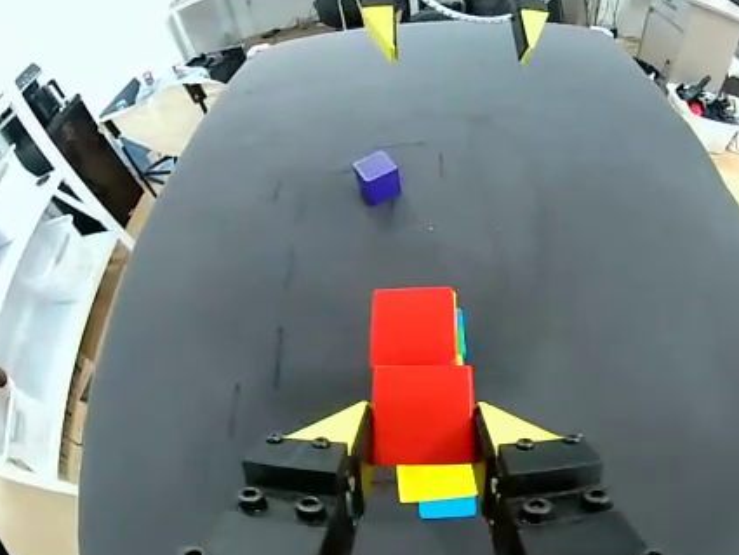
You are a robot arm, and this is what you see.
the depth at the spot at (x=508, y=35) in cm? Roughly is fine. 47
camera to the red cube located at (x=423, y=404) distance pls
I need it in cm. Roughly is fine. 11
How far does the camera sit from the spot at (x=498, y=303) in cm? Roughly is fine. 25
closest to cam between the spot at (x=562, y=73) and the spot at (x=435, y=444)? spot at (x=435, y=444)
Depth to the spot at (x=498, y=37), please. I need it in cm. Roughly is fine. 47
